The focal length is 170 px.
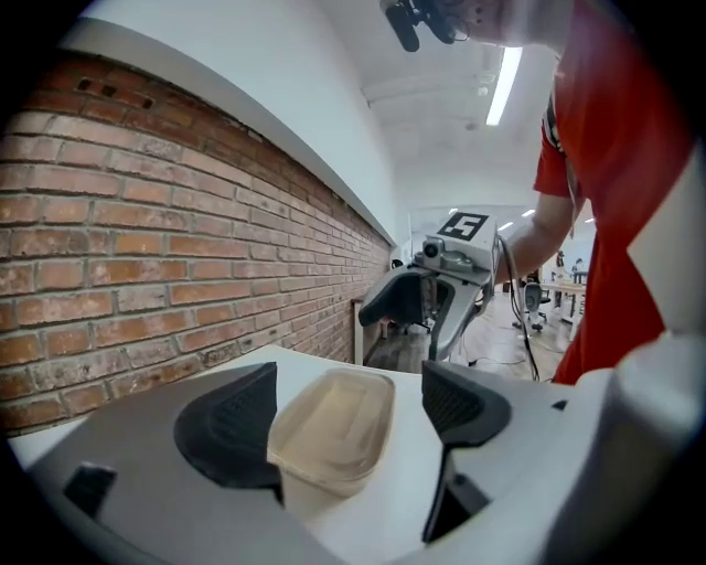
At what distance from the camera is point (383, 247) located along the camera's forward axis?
7.924ft

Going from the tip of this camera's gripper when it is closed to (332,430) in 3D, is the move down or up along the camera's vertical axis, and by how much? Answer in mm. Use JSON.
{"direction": "down", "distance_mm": 145}

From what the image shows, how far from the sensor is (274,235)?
0.586 meters

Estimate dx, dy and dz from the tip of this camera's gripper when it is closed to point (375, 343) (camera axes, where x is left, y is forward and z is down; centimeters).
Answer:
(-29.5, 216.4, 79.0)

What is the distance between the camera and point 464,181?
241.7cm

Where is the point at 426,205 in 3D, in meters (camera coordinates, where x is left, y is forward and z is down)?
(-1.318, 2.748, -1.436)

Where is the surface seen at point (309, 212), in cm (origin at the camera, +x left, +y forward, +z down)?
(22.4, 78.4, -36.1)

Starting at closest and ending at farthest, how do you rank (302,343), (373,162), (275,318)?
1. (275,318)
2. (302,343)
3. (373,162)

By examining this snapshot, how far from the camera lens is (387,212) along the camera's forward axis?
2017 mm

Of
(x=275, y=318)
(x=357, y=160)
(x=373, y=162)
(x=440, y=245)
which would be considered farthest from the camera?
(x=373, y=162)

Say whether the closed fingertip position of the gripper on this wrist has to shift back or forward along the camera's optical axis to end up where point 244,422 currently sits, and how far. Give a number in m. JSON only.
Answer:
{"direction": "back", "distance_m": 0.059}

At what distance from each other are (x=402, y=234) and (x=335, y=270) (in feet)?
7.478

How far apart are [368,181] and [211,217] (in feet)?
4.098

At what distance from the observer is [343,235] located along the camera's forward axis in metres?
1.163

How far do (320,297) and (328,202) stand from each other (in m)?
0.573

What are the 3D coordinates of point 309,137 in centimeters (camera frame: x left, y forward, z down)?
(17.6, 51.9, -57.8)

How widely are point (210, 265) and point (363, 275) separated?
132.2 centimetres

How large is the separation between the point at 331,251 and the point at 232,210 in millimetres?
634

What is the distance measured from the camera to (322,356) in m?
0.916

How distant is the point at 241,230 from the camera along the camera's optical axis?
45.2 cm

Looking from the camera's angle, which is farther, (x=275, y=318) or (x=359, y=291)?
(x=359, y=291)

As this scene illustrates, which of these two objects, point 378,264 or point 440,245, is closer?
point 440,245

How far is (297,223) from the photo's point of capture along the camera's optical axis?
2.314 ft

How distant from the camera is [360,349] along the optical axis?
136.9cm

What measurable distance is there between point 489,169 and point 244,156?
147.46 inches

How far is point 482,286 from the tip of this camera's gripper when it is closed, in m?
0.144
